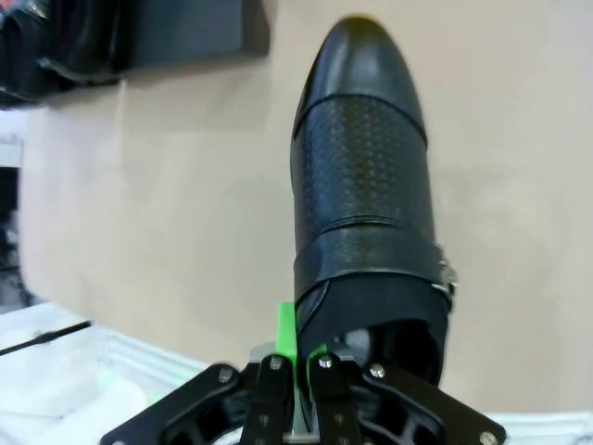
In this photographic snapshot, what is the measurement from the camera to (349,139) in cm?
14.5

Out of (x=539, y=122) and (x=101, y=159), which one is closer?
(x=539, y=122)

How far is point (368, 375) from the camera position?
3.76 inches

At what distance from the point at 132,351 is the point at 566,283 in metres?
0.741

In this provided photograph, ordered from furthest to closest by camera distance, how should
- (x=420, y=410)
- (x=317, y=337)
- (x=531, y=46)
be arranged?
1. (x=531, y=46)
2. (x=317, y=337)
3. (x=420, y=410)

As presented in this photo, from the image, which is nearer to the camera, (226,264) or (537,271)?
(537,271)

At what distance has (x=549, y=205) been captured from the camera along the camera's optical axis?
25.4cm

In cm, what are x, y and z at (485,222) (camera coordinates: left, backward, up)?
(-17.4, -27.7, 0.7)

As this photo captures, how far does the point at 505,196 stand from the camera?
0.269 m

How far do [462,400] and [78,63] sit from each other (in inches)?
20.88

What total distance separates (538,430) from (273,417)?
49.6cm

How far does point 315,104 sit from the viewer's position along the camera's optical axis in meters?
0.159

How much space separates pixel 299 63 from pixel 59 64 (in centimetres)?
25.2

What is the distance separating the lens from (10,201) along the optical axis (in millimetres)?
1240

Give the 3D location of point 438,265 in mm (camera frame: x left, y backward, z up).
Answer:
(-57, -128, -15)

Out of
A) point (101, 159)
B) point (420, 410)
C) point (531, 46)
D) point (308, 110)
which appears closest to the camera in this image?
point (420, 410)

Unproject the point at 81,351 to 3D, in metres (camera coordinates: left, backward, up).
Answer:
(0.608, -0.769, -0.346)

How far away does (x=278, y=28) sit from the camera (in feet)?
1.059

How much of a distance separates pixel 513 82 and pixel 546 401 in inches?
13.25

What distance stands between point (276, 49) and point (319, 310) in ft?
0.997

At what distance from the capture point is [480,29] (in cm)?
25.8

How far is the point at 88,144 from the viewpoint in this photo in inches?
16.79

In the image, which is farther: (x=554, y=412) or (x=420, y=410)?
(x=554, y=412)
